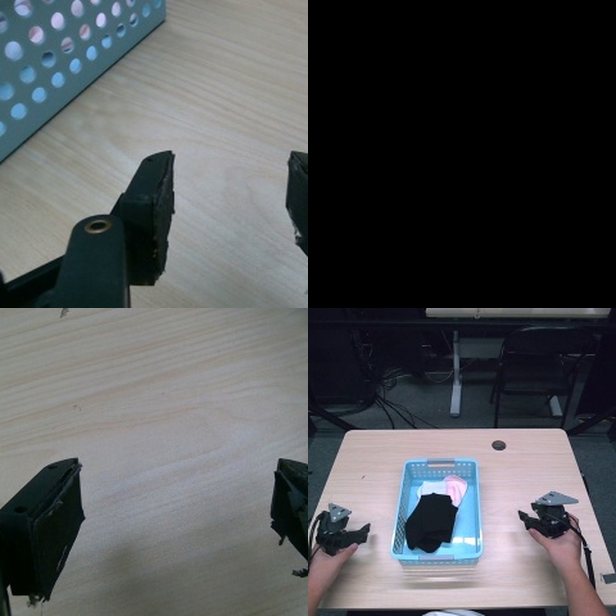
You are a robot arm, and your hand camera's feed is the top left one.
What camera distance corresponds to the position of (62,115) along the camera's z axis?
212mm

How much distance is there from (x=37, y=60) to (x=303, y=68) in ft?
0.587

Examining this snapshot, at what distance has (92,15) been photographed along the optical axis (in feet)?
0.640

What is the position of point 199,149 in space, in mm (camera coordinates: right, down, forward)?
(29, -3, 183)

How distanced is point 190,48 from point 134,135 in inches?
3.73

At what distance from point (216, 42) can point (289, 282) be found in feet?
0.608

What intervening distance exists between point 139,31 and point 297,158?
0.189 meters

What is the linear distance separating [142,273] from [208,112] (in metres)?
0.141

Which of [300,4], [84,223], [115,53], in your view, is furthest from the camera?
[300,4]

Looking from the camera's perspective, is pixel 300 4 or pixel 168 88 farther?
pixel 300 4

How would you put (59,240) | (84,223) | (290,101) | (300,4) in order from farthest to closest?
1. (300,4)
2. (290,101)
3. (59,240)
4. (84,223)

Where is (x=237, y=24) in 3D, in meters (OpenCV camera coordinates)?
(0.072, -0.112, 0.253)

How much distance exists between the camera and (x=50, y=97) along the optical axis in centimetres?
19.8

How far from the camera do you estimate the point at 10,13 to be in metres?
0.154

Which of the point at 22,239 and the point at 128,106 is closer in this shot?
the point at 22,239

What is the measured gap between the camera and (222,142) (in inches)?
7.24

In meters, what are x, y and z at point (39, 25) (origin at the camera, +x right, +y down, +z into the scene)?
(-0.058, -0.067, 0.169)

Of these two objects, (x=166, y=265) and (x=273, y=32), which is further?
(x=273, y=32)

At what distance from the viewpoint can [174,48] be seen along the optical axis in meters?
0.241

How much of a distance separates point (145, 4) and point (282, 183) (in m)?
0.166

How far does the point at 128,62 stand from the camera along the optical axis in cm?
23.7

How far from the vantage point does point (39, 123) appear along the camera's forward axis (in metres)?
0.202

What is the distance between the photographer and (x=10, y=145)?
19.0cm
